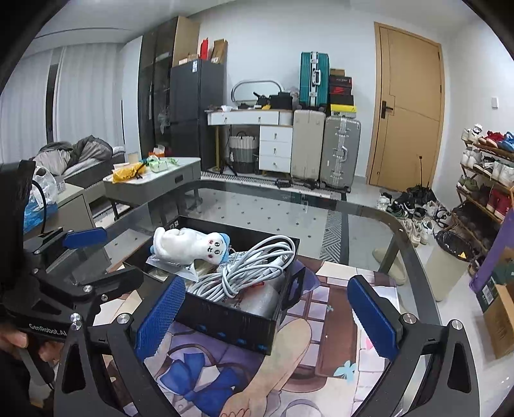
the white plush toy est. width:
3.9 cm
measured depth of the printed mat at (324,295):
24.7 cm
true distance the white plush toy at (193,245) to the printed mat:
18.0 cm
